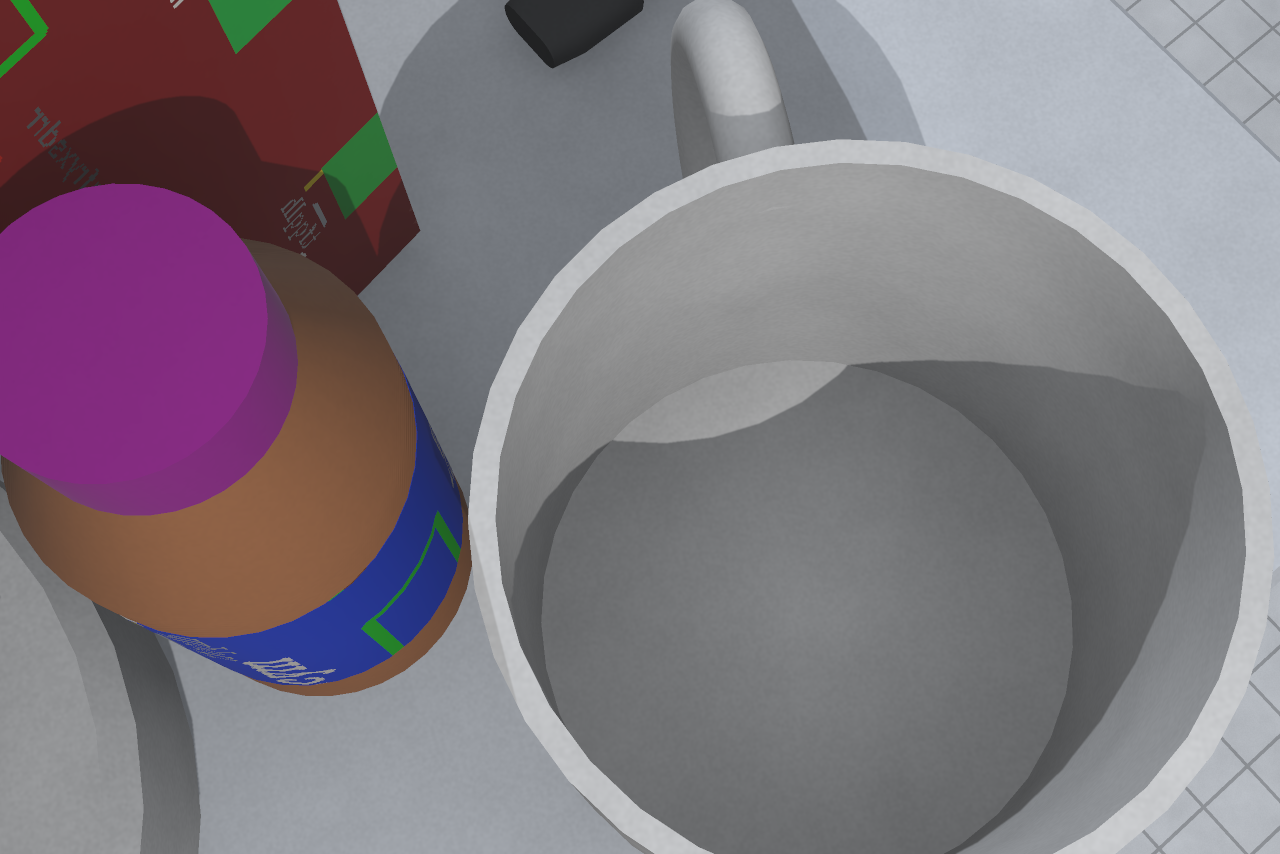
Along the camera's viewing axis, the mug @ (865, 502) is 24.3 cm out.
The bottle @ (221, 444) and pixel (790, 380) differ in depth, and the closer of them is the bottle @ (221, 444).
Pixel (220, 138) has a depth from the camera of 19.0 cm.
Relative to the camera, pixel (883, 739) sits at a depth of 23.3 cm.
